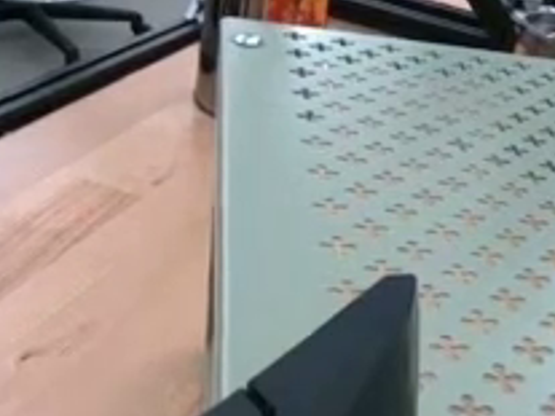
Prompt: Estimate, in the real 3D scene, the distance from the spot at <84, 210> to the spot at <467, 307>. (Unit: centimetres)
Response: 30.9 cm

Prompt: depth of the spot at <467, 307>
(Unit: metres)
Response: I'd say 0.157 m.

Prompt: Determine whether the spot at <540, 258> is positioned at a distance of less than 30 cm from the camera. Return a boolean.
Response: True

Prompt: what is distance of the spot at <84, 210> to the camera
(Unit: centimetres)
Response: It's roughly 44.1 cm from the lens.

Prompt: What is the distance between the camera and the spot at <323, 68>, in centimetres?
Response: Close to 26.3 cm.

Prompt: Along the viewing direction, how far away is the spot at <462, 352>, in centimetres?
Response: Roughly 14.4 cm from the viewpoint.

